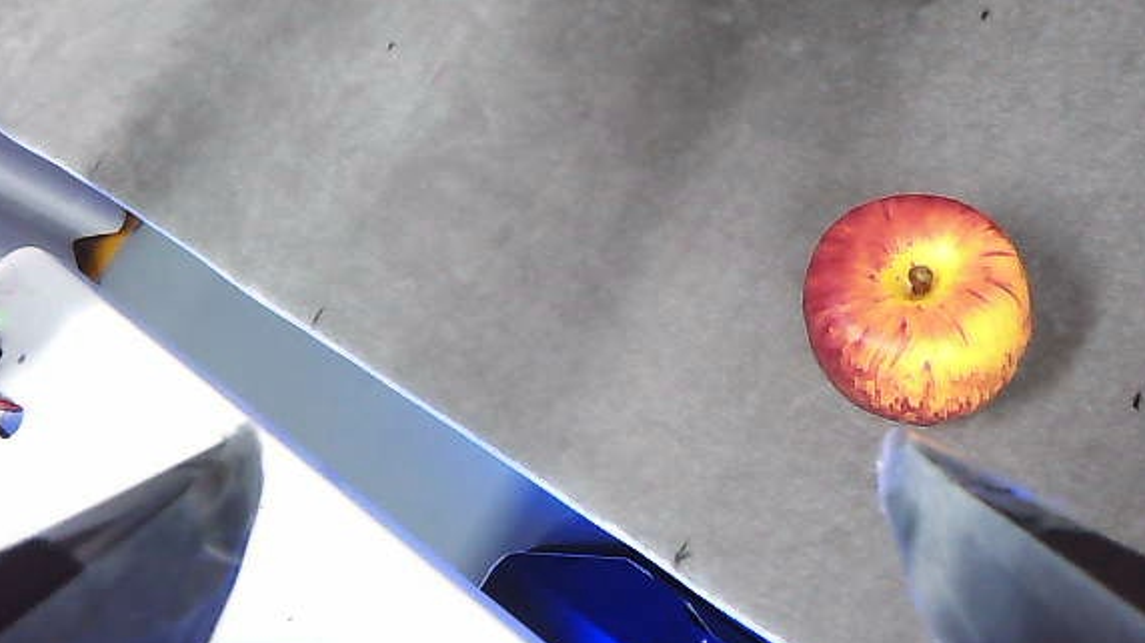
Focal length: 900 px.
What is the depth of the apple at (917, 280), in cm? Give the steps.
Real size ≈ 7.2 cm
Edges: (917, 195), (917, 423)
Size in the image = 423 − 195 = 228 px
Distance = focal length × real size / size in the image = 900 × 7.2 / 228 = 28.4 cm
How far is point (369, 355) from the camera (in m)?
0.43
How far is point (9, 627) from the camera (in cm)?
7.8
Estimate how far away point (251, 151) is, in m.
0.51
